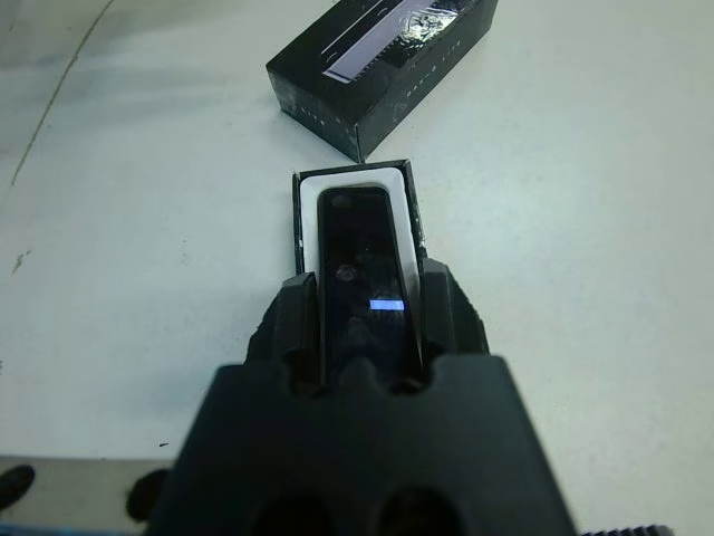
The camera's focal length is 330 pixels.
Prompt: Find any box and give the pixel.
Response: [307, 207]

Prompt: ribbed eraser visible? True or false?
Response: false

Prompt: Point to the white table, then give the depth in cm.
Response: [580, 222], 14.1 cm

